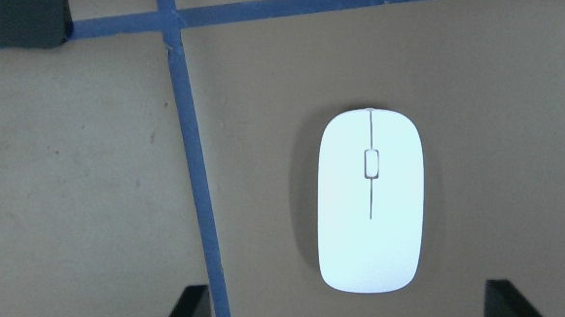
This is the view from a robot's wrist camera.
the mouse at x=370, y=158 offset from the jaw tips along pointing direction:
8.3 centimetres
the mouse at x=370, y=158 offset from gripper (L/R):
right: 1.9 centimetres
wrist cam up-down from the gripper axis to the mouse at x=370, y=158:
up: 3.6 centimetres
